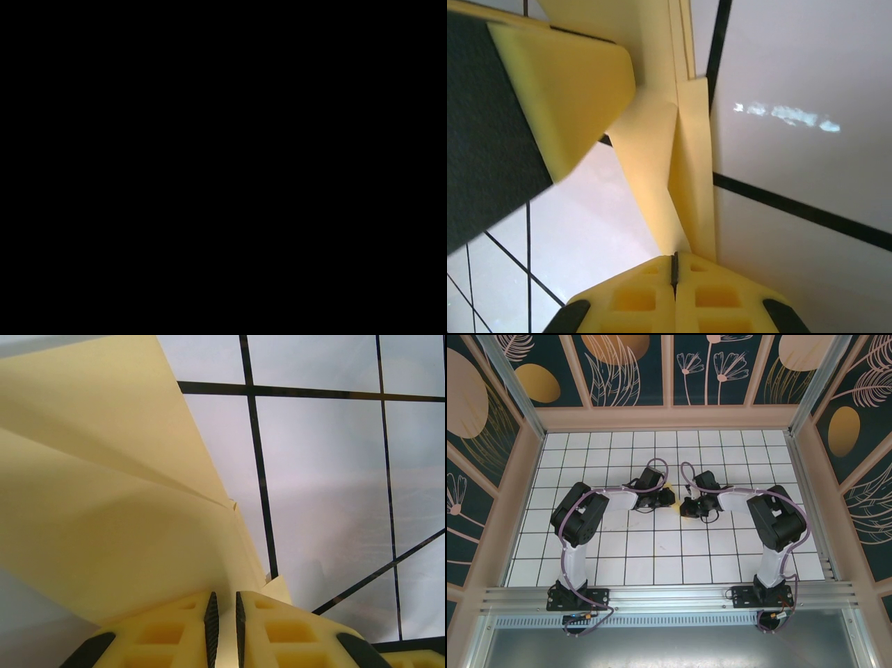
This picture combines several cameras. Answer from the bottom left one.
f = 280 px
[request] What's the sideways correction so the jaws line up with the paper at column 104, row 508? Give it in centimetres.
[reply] Approximately 3.3 centimetres left.
